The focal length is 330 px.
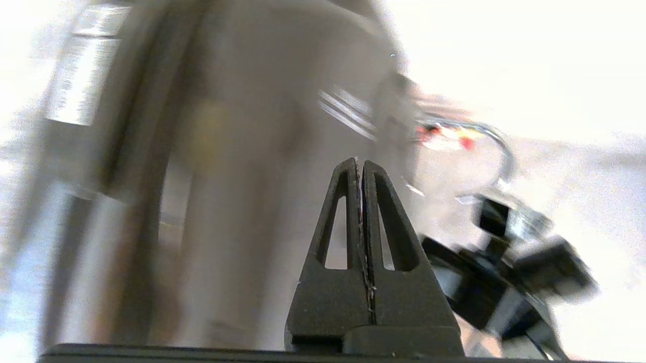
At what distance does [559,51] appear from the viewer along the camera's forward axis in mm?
405

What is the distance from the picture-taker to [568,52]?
0.405m

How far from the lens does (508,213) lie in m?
0.348

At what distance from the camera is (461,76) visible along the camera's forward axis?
1.739ft

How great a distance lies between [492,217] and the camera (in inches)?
14.14

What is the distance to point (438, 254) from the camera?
12.66 inches

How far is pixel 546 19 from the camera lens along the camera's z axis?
34.6 centimetres
